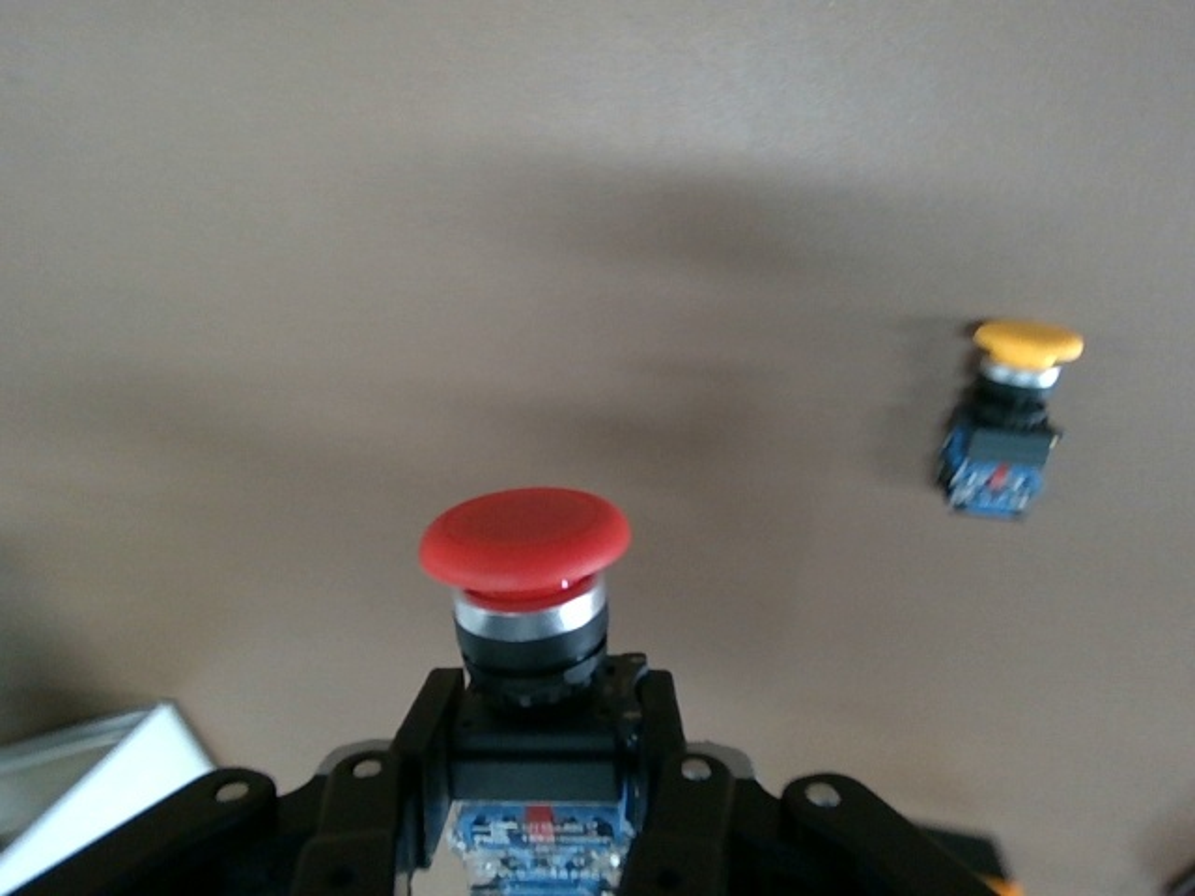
To focus on the red-capped button at pixel (520, 546) instead of the orange-yellow cap at pixel (1018, 344), should a photographer set the lens farther or nearer? Answer: nearer
In a camera frame with z pointing forward, is the z-offset from the red-capped button at pixel (520, 546) to the orange-yellow cap at pixel (1018, 344) positive or negative? Answer: positive
Scanning the picture left to right like English text, which would you reach first, the red-capped button at pixel (520, 546) or the orange-yellow cap at pixel (1018, 344)? Answer: the red-capped button
Suppose I flip the picture like a mirror. Where does the orange-yellow cap at pixel (1018, 344) land relative to the red-capped button at pixel (520, 546): left or right? Answer: left
